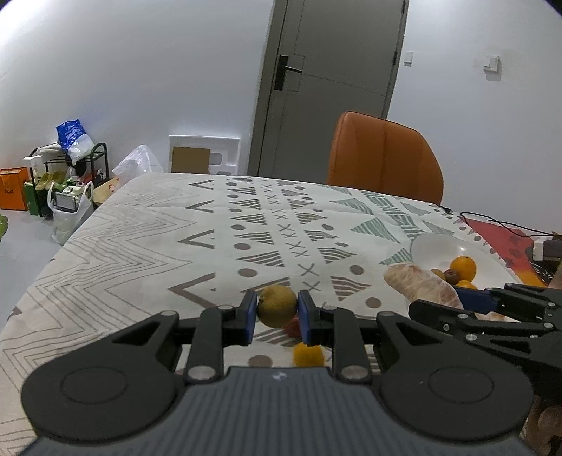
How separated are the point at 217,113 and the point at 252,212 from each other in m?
1.353

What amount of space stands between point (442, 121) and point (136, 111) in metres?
1.799

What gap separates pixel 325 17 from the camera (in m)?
1.194

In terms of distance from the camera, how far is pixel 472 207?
938 mm

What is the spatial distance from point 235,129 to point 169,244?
1438mm

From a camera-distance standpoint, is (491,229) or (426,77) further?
(426,77)

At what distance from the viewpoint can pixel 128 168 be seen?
1322 mm

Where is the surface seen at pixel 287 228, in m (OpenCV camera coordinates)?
(0.012, -0.007, 0.346)

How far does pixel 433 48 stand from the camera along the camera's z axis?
1.021 metres

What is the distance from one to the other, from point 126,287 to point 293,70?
1.591 metres

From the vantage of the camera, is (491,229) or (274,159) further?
(274,159)

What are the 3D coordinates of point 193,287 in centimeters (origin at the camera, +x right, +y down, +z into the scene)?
(-7.7, 4.8, 22.4)

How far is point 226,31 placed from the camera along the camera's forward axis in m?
1.187

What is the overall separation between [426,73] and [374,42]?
0.435 meters

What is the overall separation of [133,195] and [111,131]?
1483 millimetres

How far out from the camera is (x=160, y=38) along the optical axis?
1132 mm

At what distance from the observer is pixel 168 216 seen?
1.077ft

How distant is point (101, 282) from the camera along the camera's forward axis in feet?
0.667

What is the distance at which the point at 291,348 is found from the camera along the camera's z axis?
0.639ft

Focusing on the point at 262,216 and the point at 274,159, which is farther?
the point at 274,159

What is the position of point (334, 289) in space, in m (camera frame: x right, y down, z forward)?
(0.057, 0.057, 0.259)

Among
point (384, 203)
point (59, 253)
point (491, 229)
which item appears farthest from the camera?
point (491, 229)

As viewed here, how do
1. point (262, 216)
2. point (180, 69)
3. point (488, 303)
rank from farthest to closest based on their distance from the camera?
point (180, 69) → point (262, 216) → point (488, 303)
